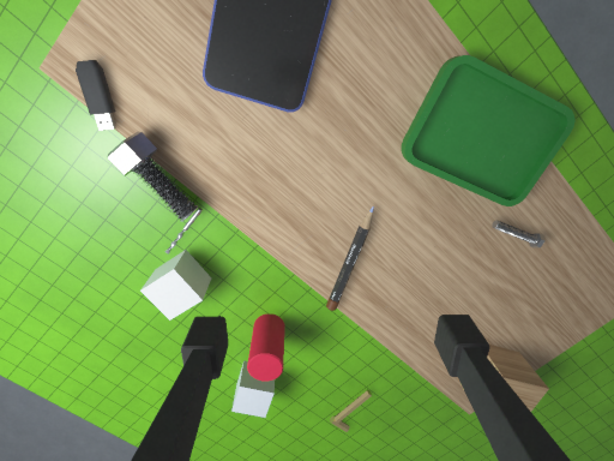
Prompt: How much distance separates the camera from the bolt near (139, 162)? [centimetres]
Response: 27.3

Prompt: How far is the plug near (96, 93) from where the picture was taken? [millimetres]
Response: 265

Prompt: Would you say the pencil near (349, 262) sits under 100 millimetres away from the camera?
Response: no

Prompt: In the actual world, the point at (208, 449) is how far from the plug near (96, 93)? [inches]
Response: 16.0

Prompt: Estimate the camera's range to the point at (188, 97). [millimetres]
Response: 278

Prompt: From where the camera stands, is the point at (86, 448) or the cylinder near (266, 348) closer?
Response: cylinder near (266, 348)

